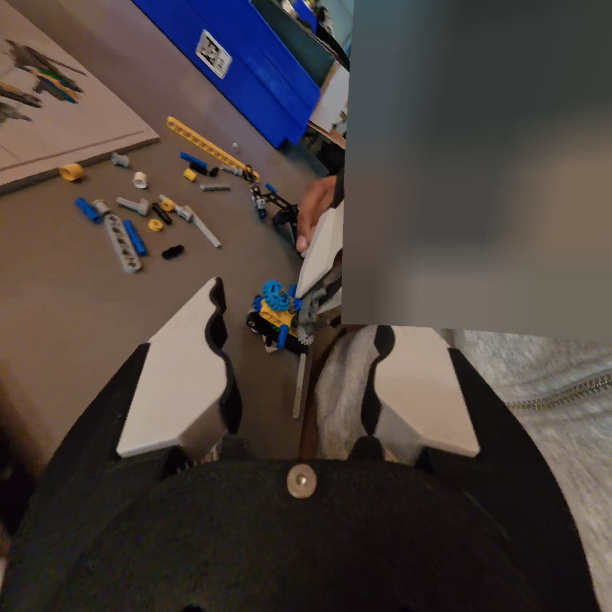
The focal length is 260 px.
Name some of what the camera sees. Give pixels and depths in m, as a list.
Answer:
- blue bin (251,73): 0.352 m
- grey beam (120,241): 0.150 m
- grey axle (299,384): 0.188 m
- assembly (276,314): 0.162 m
- long yellow beam (212,149): 0.267 m
- open booklet (66,109): 0.167 m

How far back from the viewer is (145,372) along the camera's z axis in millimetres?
78

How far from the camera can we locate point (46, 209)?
0.132 metres

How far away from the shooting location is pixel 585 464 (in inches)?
4.92

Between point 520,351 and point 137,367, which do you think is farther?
point 520,351

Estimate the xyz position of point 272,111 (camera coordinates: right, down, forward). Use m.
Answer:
(-0.050, -0.288, 0.381)

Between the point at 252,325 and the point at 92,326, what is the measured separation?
84 millimetres

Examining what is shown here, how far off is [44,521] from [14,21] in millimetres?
305

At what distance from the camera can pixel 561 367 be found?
0.152m

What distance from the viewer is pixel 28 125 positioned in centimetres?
14.4

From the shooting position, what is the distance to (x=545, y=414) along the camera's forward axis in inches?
5.77

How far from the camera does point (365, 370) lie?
0.219 meters

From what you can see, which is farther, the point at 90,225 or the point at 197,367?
the point at 90,225

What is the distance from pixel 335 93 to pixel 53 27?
1.098 feet

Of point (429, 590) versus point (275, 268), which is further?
point (275, 268)

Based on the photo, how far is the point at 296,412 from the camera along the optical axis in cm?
17.3

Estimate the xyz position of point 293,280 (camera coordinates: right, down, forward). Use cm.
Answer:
(-1.2, -2.6, 25.8)

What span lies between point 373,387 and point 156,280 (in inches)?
5.54
